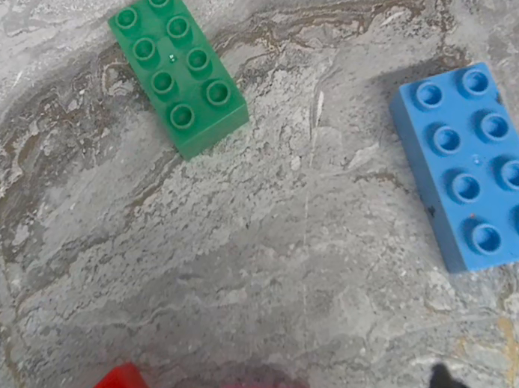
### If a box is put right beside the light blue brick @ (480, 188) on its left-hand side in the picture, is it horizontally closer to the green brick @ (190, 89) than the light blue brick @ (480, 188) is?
yes

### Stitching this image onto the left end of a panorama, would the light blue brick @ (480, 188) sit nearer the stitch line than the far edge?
yes

